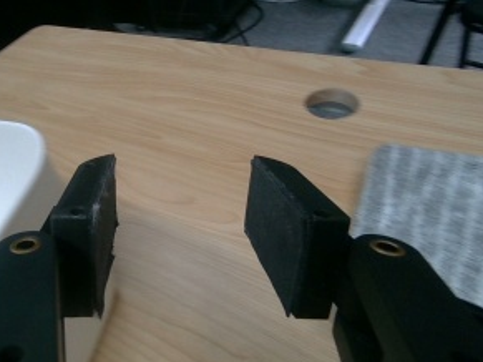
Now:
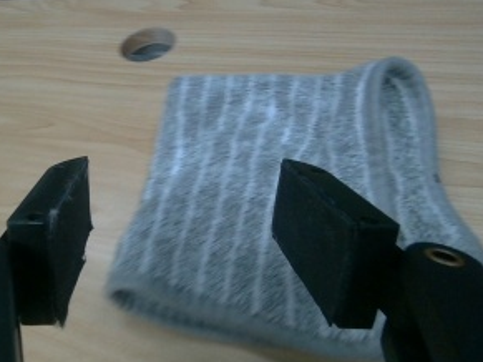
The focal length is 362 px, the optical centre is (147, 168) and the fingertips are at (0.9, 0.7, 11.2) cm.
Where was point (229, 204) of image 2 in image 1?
[448, 264]
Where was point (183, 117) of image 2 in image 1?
[392, 180]
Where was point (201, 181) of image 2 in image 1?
[418, 239]
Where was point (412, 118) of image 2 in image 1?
out of view
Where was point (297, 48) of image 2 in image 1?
out of view
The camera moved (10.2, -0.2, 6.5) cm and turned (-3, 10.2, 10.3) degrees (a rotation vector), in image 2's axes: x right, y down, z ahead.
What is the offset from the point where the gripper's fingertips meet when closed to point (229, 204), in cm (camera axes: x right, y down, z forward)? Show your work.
Match in image 1: (448, 264)
Lens distortion: small
Without the rotation = (448, 264) rotated by (3, -10.2, -10.3) degrees = (359, 191)
Parallax in x = 359 − 229 = 130 px
Pixels from centre = 359 − 147 = 212 px
Depth = (focal length × move right − pixels from centre × move ahead) ÷ parallax = (362 × 10.2 − 212 × 6.5) ÷ 130 = (3692.4 − 1378) ÷ 130 = 2314.4 ÷ 130 = 17.8 cm
Right of the camera = (x − centre x) × depth ÷ focal length = (229 − 147) × 17.8 ÷ 362 = 4.0 cm
Down from the camera = (y − centre y) × depth ÷ focal length = (204 − 168) × 17.8 ÷ 362 = 1.8 cm
Offset = (right, down, depth) − fingertips = (4.0, 1.8, 17.8) − (0.9, 0.7, 11.2) = (3.1, 1.1, 6.6) cm
Between the fingers? no
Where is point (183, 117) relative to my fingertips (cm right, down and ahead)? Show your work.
Match in image 1: (392, 180)
Lens distortion: small
Without the rotation = (392, 180) rotated by (3, -10.2, -10.3) degrees = (305, 126)
Parallax in x = 305 − 183 = 122 px
Pixels from centre = 305 − 147 = 158 px
Depth = (focal length × move right − pixels from centre × move ahead) ÷ parallax = (362 × 10.2 − 158 × 6.5) ÷ 122 = (3692.4 − 1027) ÷ 122 = 2665.4 ÷ 122 = 21.8 cm
Right of the camera = (x − centre x) × depth ÷ focal length = (183 − 147) × 21.8 ÷ 362 = 2.2 cm
Down from the camera = (y − centre y) × depth ÷ focal length = (117 − 168) × 21.8 ÷ 362 = -3.1 cm
Offset = (right, down, depth) − fingertips = (2.2, -3.1, 21.8) − (0.9, 0.7, 11.2) = (1.3, -3.8, 10.6) cm
Between the fingers? no
